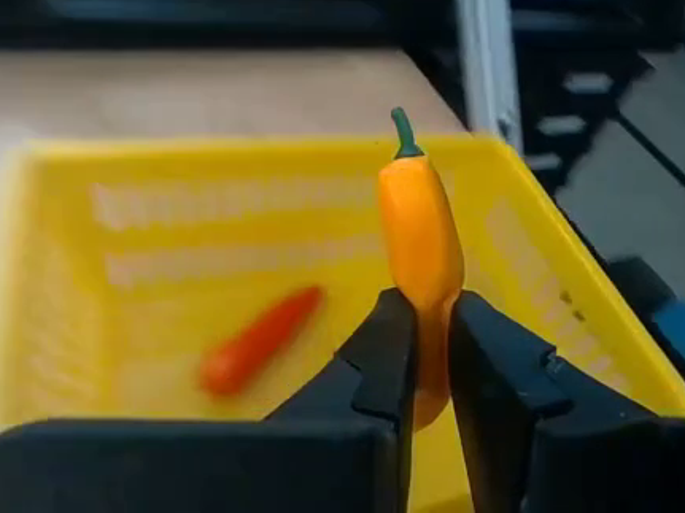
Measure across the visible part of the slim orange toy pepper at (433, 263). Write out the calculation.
Physical span ≈ 1.4 cm
Endpoints: (391, 271), (462, 259)
Span in pixels = √((462 - 391)² + (271 - 259)²) = 72 px
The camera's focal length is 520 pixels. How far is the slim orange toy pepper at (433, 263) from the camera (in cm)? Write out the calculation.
Depth = focal length · physical span / span in pixels = 520 · 1.4 / 72 = 10.1 cm
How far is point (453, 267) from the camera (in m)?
0.102
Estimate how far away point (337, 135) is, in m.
0.258
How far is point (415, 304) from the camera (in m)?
0.098
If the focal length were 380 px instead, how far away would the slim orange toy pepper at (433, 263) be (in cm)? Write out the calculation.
Depth = focal length · physical span / span in pixels = 380 · 1.4 / 72 = 7.4 cm
